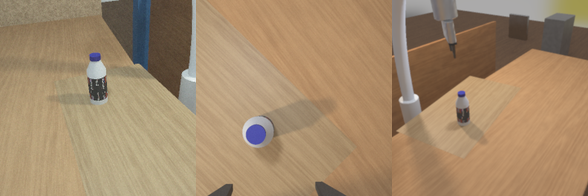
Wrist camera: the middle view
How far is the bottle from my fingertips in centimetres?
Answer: 17.2 cm.
